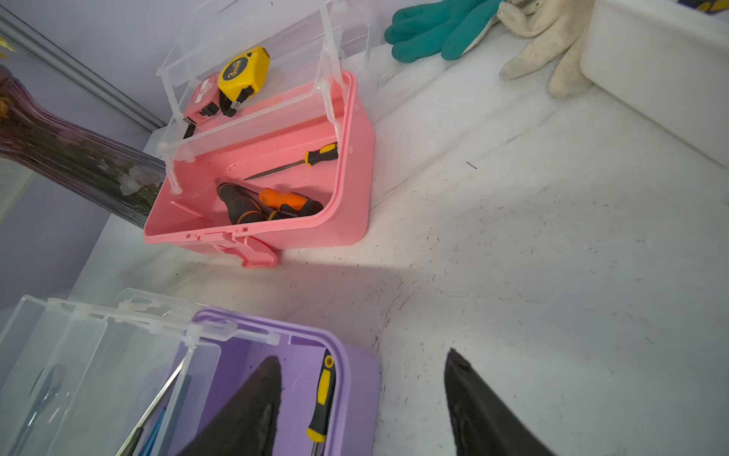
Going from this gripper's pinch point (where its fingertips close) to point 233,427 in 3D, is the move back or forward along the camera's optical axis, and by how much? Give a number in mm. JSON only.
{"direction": "back", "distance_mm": 31}

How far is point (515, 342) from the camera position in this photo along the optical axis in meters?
0.175

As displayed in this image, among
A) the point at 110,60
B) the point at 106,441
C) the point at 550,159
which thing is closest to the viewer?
the point at 550,159

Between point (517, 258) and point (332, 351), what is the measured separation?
151 mm

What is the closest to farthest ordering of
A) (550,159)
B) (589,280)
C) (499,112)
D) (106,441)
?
1. (589,280)
2. (550,159)
3. (499,112)
4. (106,441)

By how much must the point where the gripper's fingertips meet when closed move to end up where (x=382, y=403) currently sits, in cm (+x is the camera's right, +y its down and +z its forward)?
(1.7, 7.6, 9.9)

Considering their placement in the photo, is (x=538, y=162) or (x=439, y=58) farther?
(x=439, y=58)

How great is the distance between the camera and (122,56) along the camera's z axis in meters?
0.489

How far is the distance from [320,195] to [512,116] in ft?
0.692

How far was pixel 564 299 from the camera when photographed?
0.173 metres

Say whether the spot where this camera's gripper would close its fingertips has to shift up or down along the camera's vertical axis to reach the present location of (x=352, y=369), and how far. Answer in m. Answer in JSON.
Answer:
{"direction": "down", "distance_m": 0.030}

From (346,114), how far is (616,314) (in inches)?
9.33

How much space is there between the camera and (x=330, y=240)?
0.244m

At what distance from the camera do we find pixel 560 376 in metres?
0.160

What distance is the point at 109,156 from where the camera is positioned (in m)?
0.327

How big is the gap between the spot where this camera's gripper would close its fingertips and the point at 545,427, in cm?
14.0

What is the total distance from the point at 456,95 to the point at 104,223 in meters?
0.745

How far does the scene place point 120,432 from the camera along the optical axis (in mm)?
294

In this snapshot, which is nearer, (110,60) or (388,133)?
(388,133)

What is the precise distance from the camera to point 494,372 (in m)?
0.174

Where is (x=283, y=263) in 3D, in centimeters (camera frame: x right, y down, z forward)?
(-8.6, 4.1, 29.0)

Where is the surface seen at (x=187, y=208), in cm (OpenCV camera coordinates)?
(-24.0, -2.1, 35.7)

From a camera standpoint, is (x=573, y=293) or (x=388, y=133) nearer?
(x=573, y=293)

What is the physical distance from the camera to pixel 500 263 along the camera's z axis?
0.650ft

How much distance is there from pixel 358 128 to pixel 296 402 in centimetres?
23.9

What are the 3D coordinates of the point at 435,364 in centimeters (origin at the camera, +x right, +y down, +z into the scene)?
(5.6, 9.7, 18.9)

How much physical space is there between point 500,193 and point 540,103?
0.093 metres
